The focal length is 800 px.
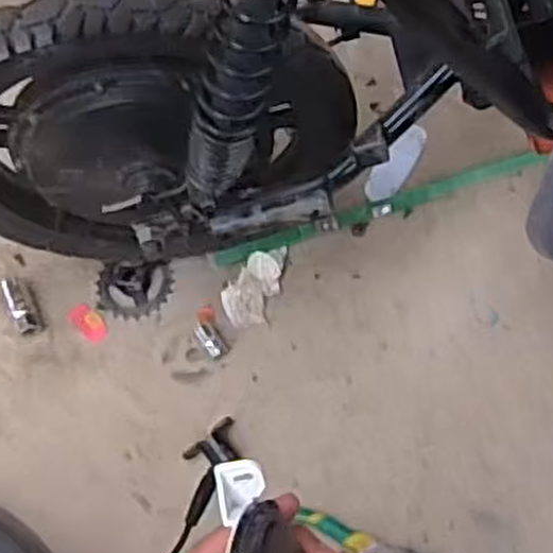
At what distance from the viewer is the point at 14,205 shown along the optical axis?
80.4 centimetres

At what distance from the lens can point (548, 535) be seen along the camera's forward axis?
0.79m

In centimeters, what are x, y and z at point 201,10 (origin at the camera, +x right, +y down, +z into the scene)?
(-5.5, -19.7, 59.3)

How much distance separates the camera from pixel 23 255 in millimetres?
967

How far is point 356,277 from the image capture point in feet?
2.96

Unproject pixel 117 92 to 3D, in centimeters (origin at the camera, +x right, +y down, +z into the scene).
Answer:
(-12.8, -15.0, 66.3)

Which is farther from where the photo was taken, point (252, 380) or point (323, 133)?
point (252, 380)

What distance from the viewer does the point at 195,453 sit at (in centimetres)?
85.1

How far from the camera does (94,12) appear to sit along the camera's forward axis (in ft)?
1.92

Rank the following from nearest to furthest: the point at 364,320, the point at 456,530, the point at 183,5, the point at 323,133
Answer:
the point at 183,5 < the point at 323,133 < the point at 456,530 < the point at 364,320

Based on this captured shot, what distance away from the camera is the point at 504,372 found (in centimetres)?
85.1

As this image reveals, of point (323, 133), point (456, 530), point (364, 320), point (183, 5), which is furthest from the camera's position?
point (364, 320)

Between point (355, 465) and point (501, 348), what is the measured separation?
203mm

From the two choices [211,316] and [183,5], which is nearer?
[183,5]

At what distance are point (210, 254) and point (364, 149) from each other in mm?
308

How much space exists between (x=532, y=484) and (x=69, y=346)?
520 mm

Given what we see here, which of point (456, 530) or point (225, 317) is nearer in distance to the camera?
point (456, 530)

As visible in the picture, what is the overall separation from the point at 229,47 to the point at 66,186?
0.31 meters

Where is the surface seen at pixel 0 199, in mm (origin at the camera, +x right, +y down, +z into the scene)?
(-260, -75, 793)

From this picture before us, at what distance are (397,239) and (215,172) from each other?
1.128 ft

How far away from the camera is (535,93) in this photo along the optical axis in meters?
0.61

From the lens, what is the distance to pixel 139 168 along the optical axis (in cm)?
72.9

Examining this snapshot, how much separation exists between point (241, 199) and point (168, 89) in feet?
0.35
